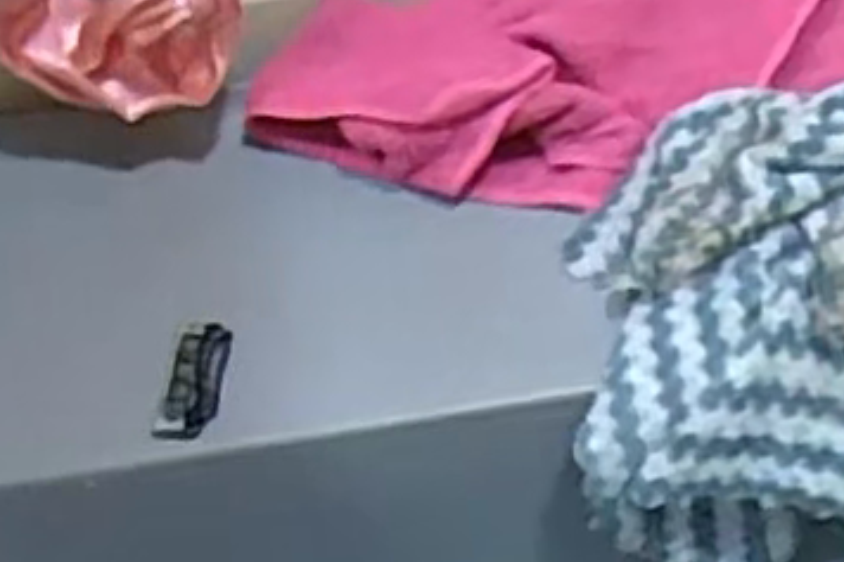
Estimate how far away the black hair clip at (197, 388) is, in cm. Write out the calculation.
Endpoints: (208, 322), (180, 441)
Real span ≈ 3.9 cm
Apparent span = √((208 − 180)² + (441 − 322)²) = 122 px
Focal length ≈ 1530 px
Distance from the camera = focal length × real span / apparent span = 1530 × 3.9 / 122 = 48.9 cm
